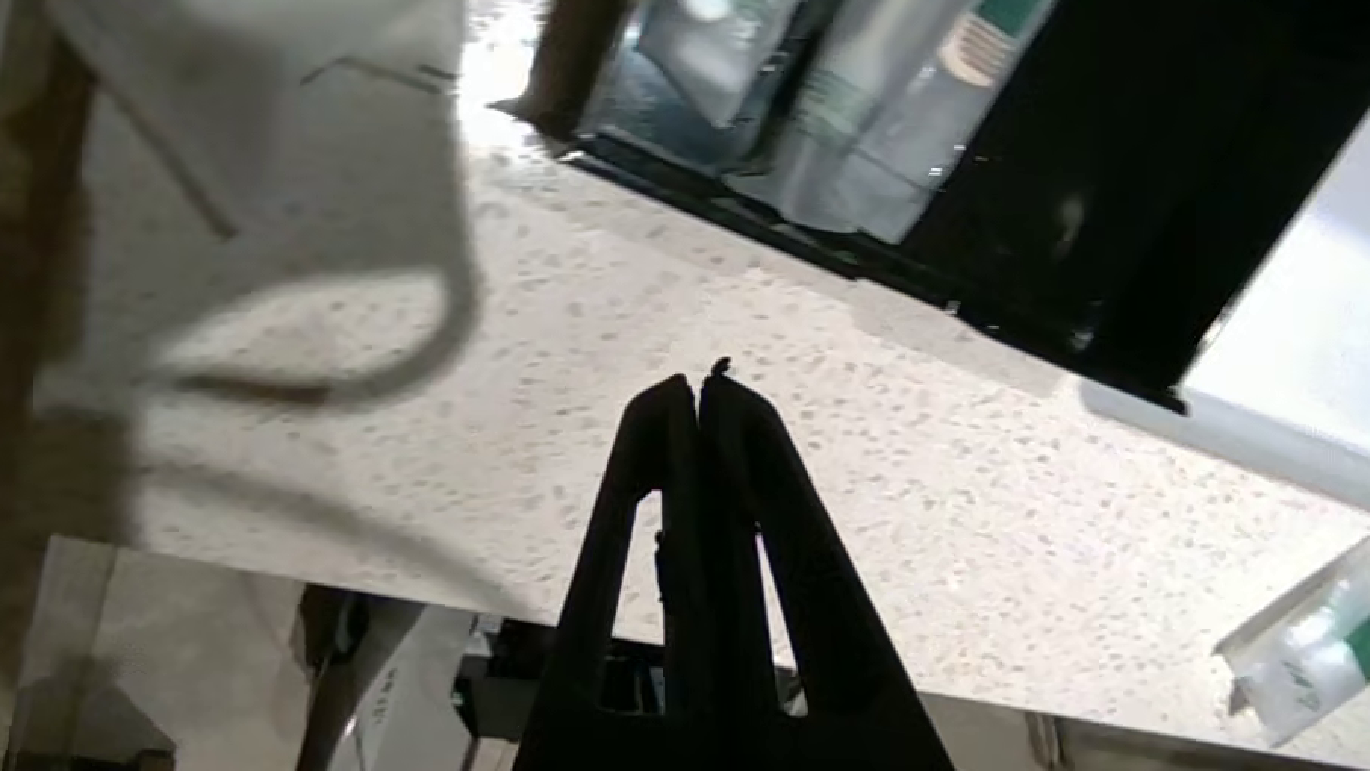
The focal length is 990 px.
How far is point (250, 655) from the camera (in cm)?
130.1
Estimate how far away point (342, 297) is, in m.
0.27
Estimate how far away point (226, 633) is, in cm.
127.5
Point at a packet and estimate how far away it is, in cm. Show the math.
Location: (1311, 652)
Edge pixels: (1284, 595), (1355, 697)
Apparent size = sqrt((1355 - 1284)^2 + (697 - 595)^2) = 124 px
Physical size ≈ 5.1 cm
Distance from the camera = focal length * physical size / apparent size = 990 * 5.1 / 124 = 40.7 cm
